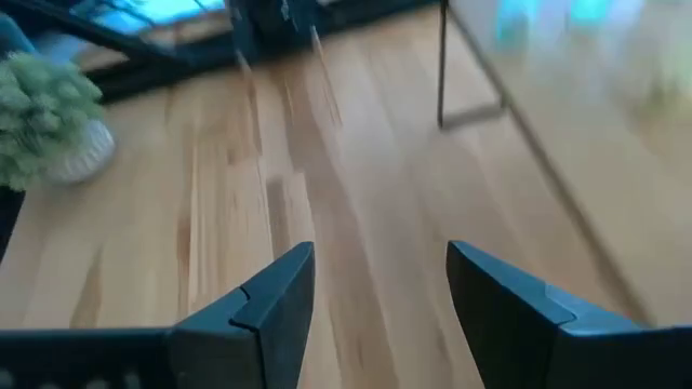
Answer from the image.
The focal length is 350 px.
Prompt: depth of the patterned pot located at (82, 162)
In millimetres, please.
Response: 407 mm

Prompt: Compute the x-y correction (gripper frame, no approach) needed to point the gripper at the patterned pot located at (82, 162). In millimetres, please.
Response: 329 mm left, 52 mm down

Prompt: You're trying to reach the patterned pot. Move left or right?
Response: Left

